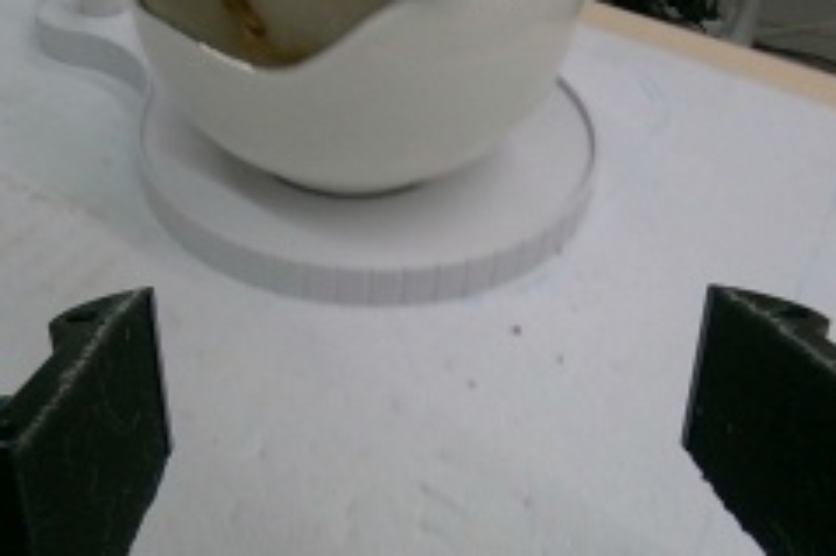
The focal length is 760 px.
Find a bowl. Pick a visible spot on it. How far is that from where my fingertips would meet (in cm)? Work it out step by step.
Where the fingertips would meet: at (425, 435), depth ≈ 11.2 cm
Bowl: at (365, 113), depth ≈ 19.5 cm
Forward = object depth - fingertip depth = 19.5 - 11.2 = 8.3 cm
Right of the fingertips ≈ -0.9 cm
Down from the fingertips ≈ -7.7 cm
Total distance = sqrt(forward^2 + right^2 + down^2) = sqrt(8.3^2 + (-0.9)^2 + (-7.7)^2) = 11.4 cm
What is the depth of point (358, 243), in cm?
22.9
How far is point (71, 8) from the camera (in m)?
0.324
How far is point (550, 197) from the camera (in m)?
0.250
